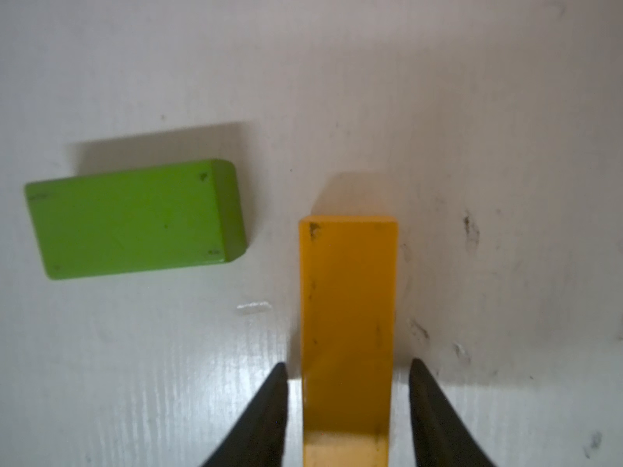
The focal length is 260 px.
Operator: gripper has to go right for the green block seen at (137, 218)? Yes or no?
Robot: no
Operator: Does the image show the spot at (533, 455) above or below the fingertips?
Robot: below
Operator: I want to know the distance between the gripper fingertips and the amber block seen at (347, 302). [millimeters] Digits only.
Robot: 39
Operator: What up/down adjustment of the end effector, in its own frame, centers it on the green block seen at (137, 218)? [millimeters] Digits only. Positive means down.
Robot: -57
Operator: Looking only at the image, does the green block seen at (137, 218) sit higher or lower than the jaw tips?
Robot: higher
